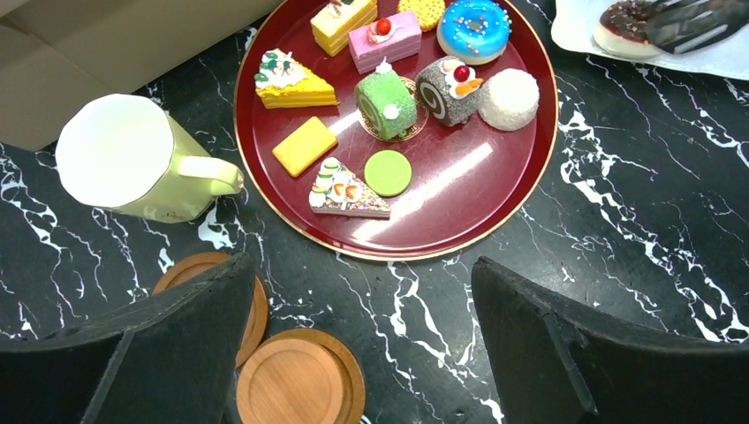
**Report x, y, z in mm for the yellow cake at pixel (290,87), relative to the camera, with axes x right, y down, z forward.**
(-71, -117, 348)

